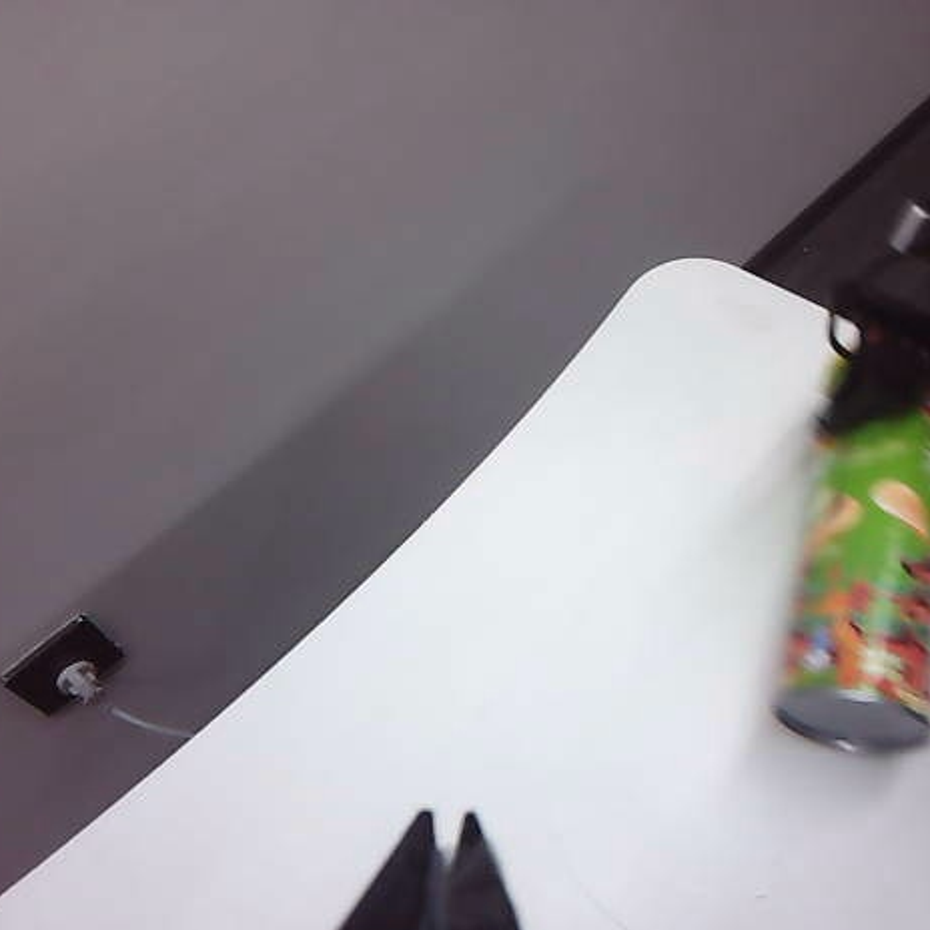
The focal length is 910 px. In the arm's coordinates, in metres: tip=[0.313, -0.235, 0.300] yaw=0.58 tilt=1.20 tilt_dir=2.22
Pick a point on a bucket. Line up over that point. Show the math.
Bucket: at (866, 582)
Where the gripper would land: below the picture
Gap right in the picture ≈ 0.115 m
Gap up in the picture ≈ 0.200 m
Picture right, in the arm's axes = (cos(yaw), sin(yaw)) = (cos(0.58), sin(0.58)) = (0.836, 0.548)
Picture up, in the arm's axes = (-sin(yaw), cos(yaw)) = (-0.548, 0.836)
Move = gap right * picture right + gap up * picture up = 0.115 * (0.836, 0.548) + 0.200 * (-0.548, 0.836) = (-0.013, 0.230) m
Goal = tip + move = (0.313, -0.235) + (-0.013, 0.230) = (0.300, -0.005) m
Distance to move = sqrt((-0.013)^2 + 0.230^2) = 0.230 m
Lined up before moving (within 0.02 m)? 0.230 >= 0.02, so no
